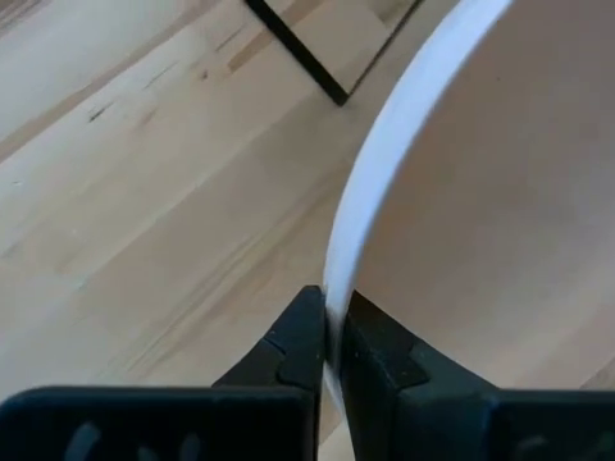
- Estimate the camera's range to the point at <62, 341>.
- 24.3 centimeters
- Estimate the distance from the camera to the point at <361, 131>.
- 29.7 centimeters
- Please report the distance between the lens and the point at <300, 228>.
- 28.0 centimeters
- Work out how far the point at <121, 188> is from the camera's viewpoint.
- 25.8 centimeters
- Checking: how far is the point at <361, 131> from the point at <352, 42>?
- 6.6 centimeters
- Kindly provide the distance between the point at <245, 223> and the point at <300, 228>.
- 3.7 centimeters
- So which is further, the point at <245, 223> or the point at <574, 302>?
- the point at <245, 223>
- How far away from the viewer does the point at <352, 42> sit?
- 30.1 centimeters
